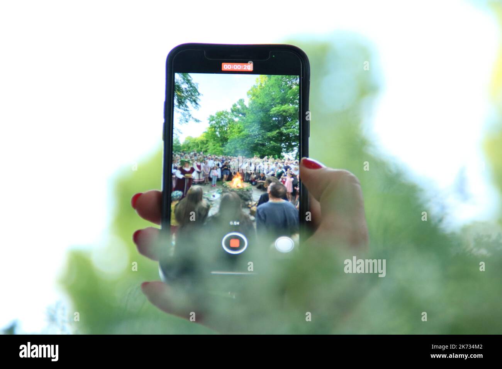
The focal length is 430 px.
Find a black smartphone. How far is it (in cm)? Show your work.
Pixel: (232, 159)
Edges: (217, 288), (246, 45)
Apparent size = sqrt((246 - 217)**2 + (288 - 45)**2) = 245 px
Physical size ~ 12.7 cm
Distance = focal length * physical size / apparent size = 430 * 12.7 / 245 = 22.3 cm
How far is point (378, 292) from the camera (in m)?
0.234
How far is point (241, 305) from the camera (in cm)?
22.1
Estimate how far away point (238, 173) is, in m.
0.220
